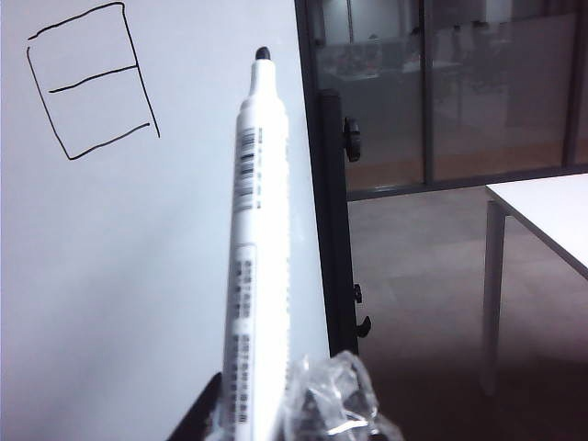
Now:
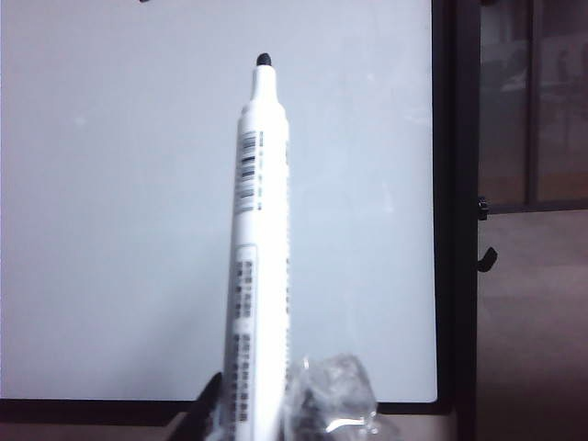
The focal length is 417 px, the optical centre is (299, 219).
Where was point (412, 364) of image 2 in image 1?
hidden
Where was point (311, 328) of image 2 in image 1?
hidden
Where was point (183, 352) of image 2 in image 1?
[128, 419]
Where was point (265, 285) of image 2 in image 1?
moved
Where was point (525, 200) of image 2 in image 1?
[423, 180]
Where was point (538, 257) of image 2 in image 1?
[434, 236]
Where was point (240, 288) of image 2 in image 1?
on the gripper
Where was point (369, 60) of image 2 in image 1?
hidden
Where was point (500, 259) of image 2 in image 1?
[403, 240]
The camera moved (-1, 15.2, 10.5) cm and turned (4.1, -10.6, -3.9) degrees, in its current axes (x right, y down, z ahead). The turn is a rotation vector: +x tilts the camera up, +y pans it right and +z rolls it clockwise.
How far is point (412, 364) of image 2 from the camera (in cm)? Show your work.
Match in image 1: hidden, so can't triangulate
Estimated depth ~ 46.0 cm
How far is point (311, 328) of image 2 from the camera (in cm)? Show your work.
Match in image 1: hidden, so can't triangulate
Estimated depth ~ 46.2 cm
